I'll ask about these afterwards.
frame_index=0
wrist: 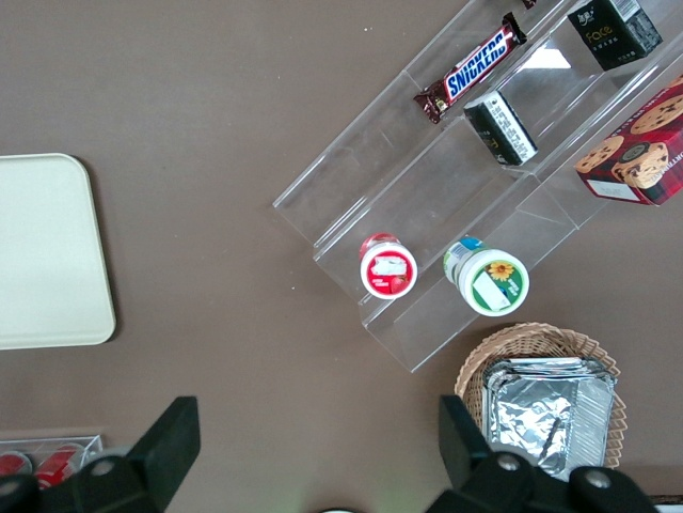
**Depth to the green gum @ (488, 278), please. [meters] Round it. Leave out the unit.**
0.34

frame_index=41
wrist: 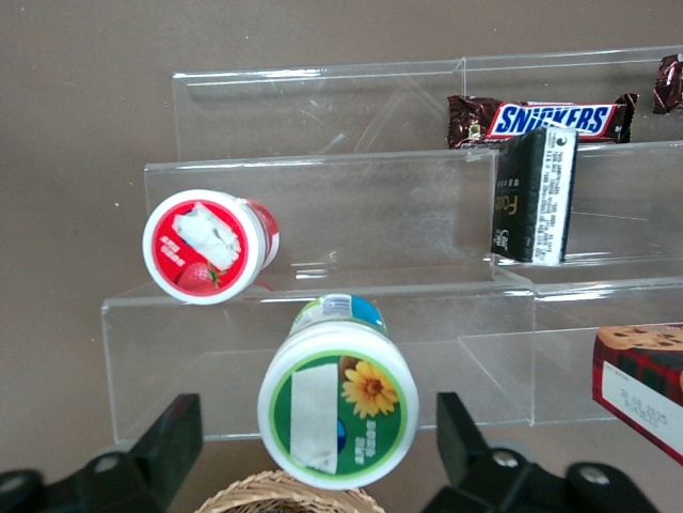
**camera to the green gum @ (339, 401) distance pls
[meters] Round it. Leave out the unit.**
0.13

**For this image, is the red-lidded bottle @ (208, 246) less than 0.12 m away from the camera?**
No

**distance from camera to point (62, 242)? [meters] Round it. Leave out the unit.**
0.36

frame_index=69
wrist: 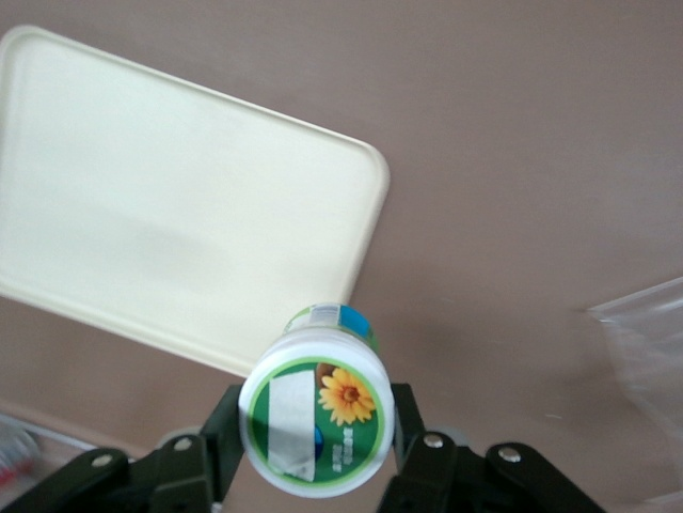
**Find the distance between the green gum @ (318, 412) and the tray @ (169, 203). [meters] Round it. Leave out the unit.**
0.34

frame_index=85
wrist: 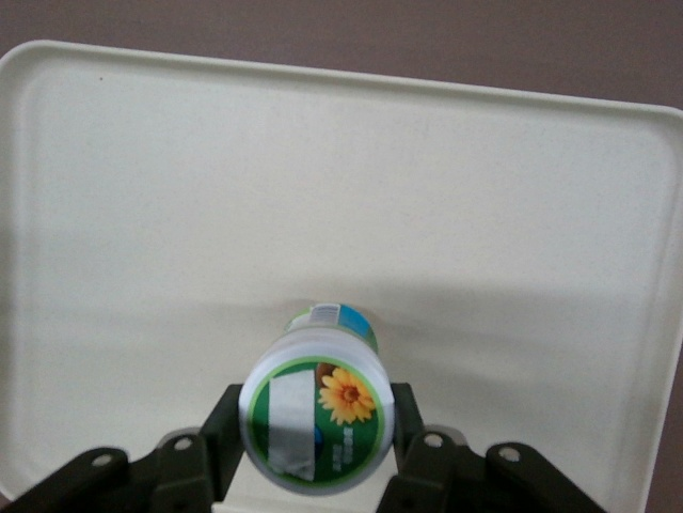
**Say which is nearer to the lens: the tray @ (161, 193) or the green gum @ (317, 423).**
green gum

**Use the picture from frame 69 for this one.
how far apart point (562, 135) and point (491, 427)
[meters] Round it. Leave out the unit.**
0.31

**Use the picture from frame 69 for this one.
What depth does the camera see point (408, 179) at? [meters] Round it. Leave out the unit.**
0.40

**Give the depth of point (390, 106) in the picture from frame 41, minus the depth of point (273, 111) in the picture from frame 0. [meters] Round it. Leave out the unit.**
-0.17

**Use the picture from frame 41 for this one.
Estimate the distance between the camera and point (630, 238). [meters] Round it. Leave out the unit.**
0.34

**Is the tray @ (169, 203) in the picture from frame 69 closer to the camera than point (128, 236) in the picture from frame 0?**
Yes

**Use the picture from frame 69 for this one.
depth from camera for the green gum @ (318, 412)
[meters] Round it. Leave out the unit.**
0.14

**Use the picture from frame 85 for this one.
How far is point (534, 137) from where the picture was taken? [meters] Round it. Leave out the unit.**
0.22

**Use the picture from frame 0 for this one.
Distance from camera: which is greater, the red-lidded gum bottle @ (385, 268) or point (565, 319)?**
point (565, 319)

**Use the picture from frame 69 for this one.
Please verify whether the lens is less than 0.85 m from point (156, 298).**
Yes

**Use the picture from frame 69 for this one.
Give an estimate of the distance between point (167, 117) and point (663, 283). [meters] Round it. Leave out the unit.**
0.51

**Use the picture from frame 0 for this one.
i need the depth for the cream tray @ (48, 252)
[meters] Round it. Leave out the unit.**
0.56

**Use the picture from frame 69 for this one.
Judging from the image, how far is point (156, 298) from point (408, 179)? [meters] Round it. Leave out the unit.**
0.29

